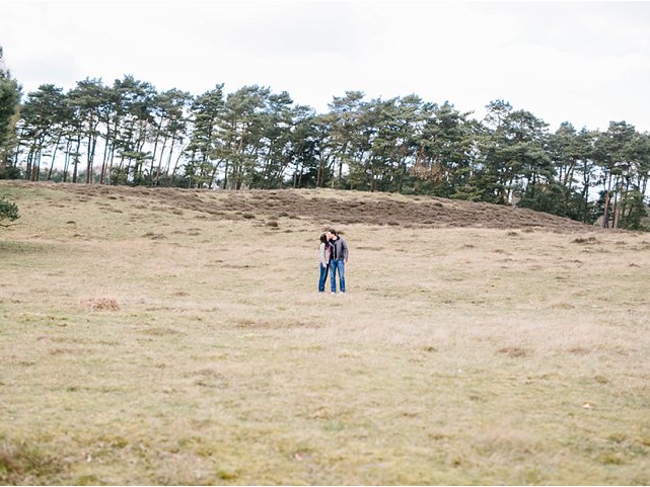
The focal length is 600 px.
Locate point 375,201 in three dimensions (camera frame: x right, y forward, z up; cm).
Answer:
(523, 6192, 429)

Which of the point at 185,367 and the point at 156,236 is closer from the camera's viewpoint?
the point at 185,367

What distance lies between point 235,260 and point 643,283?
1771 centimetres

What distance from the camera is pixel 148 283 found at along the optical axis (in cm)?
2174

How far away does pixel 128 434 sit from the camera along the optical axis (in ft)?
21.7

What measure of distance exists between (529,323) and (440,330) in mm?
2888

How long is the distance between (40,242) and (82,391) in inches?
1063

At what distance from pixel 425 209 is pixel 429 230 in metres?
18.2

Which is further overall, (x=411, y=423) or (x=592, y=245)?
(x=592, y=245)

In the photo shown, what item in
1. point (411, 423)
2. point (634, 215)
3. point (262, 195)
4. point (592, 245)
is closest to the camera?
point (411, 423)

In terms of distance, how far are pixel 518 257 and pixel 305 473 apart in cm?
2685

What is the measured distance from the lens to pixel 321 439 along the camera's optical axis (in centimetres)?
662

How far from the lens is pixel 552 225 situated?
57.2 metres

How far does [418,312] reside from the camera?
1695cm

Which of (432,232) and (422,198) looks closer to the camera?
(432,232)

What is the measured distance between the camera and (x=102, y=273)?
23663 mm

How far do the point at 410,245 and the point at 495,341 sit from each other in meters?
23.9

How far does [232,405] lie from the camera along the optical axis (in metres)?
7.71

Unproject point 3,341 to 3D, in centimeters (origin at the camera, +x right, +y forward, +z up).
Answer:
(-578, 1081, -177)

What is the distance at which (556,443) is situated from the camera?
6.74 meters

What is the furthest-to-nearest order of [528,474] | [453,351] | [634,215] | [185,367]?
1. [634,215]
2. [453,351]
3. [185,367]
4. [528,474]

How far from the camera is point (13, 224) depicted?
3611cm

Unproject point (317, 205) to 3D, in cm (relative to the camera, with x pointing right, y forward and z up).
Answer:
(-68, 5769, 370)
